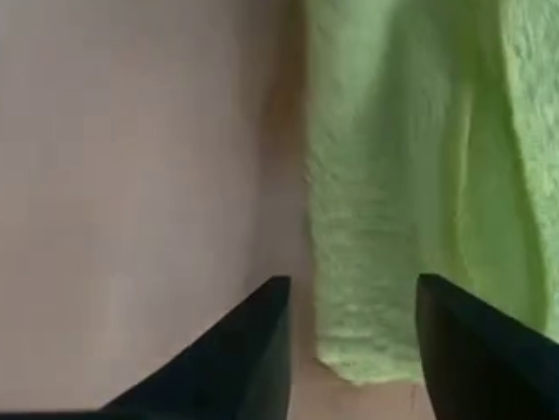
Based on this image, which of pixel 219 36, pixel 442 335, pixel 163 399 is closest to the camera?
pixel 163 399

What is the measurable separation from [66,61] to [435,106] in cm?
11.0

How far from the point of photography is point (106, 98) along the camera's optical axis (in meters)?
0.163

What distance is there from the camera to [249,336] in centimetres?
7.8

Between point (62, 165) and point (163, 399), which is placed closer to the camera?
point (163, 399)

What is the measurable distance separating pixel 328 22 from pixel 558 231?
8.9 cm

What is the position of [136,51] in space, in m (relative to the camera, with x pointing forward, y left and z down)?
(0.166, 0.043, -0.048)

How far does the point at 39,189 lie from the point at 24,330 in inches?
1.53

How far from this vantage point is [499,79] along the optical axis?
0.515 ft

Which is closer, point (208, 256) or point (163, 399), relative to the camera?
point (163, 399)

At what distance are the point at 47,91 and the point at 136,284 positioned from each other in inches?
2.50

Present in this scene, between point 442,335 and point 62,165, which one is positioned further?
point 62,165

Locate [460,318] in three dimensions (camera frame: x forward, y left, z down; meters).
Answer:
(0.081, -0.028, 0.016)

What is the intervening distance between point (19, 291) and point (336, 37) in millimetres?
114

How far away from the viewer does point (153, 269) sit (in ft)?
0.505

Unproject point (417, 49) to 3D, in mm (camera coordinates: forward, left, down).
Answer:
(160, -41, -48)

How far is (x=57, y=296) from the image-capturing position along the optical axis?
0.151 metres

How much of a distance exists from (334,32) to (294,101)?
0.92 inches

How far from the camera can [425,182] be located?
151 millimetres

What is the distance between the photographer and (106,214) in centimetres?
15.6

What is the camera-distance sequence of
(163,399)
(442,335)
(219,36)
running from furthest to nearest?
(219,36) > (442,335) > (163,399)

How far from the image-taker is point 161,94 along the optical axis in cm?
16.4

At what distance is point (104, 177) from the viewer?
0.158 m
